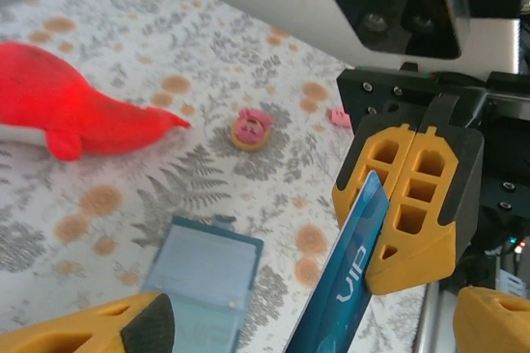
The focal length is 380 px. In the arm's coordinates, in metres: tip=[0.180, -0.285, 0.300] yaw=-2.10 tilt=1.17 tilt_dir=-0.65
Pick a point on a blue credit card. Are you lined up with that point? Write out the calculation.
Blue credit card: at (319, 345)
Going straight down, the gripper lands at: (293, 334)
Gap right in the image ≈ 0.012 m
Gap up in the image ≈ 0.002 m
Image right, in the arm's axes = (cos(yaw), sin(yaw)) = (cos(-2.10), sin(-2.10)) = (-0.505, -0.863)
Image up, in the arm's axes = (-sin(yaw), cos(yaw)) = (0.863, -0.505)
Move = gap right × image right + gap up × image up = 0.012 × (-0.505, -0.863) + 0.002 × (0.863, -0.505) = (-0.004, -0.011) m
New position = tip + move = (0.180, -0.285) + (-0.004, -0.011) = (0.176, -0.296) m
Distance to move = √((-0.004)² + (-0.011)²) = 0.012 m
Lined up (within 0.02 m)? 0.012 < 0.02, so yes
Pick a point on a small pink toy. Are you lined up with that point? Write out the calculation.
Small pink toy: at (249, 133)
Going straight down, the gripper lands at: (293, 334)
Gap right in the image ≈ -0.011 m
Gap up in the image ≈ 0.319 m
Image right, in the arm's axes = (cos(yaw), sin(yaw)) = (cos(-2.10), sin(-2.10)) = (-0.505, -0.863)
Image up, in the arm's axes = (-sin(yaw), cos(yaw)) = (0.863, -0.505)
Move = gap right × image right + gap up × image up = -0.011 × (-0.505, -0.863) + 0.319 × (0.863, -0.505) = (0.281, -0.152) m
New position = tip + move = (0.180, -0.285) + (0.281, -0.152) = (0.461, -0.437) m
Distance to move = √(0.281² + (-0.152)²) = 0.319 m
Lined up (within 0.02 m)? 0.319 ≥ 0.02, so no
